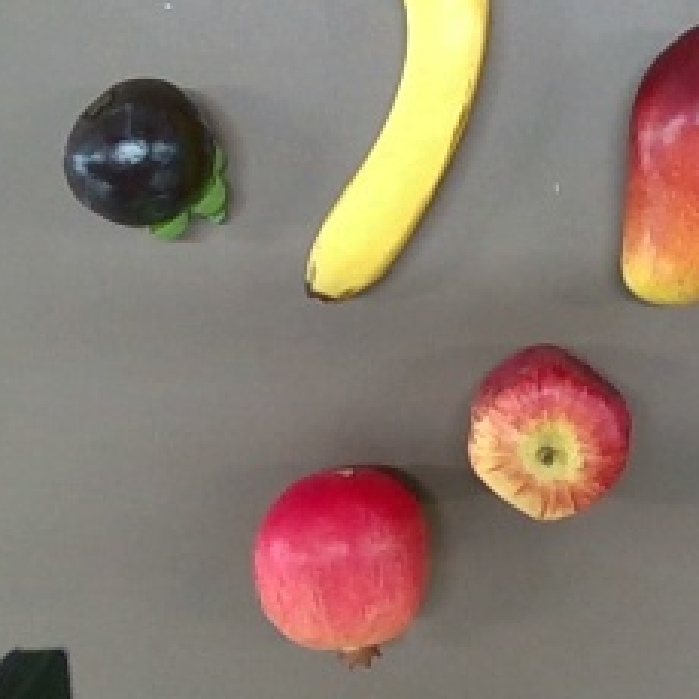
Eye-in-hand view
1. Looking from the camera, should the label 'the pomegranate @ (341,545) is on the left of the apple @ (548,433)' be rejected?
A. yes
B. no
B
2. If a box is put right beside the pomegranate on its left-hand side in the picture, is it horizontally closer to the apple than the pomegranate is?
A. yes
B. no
B
